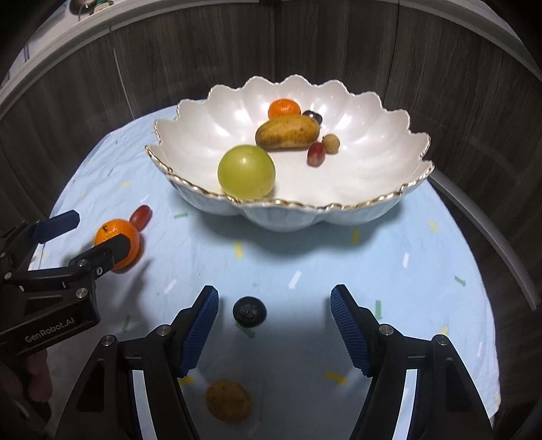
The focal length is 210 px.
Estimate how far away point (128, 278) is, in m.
0.147
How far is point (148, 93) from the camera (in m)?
0.363
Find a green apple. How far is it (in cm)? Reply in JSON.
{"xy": [246, 172], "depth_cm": 15.2}
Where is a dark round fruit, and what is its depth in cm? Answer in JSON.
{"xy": [249, 311], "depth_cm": 12.4}
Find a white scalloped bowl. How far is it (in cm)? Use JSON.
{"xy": [190, 112], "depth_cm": 21.6}
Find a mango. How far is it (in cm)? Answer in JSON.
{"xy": [287, 132], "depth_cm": 20.7}
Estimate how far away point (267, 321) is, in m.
0.130
